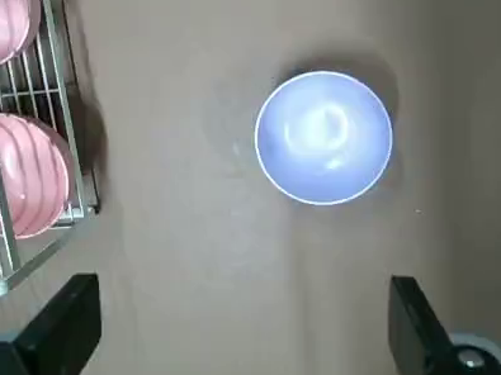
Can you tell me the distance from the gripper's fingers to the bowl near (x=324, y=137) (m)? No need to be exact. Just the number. 0.39
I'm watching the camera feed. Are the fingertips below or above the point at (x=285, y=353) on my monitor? above
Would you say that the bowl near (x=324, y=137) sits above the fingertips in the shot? yes
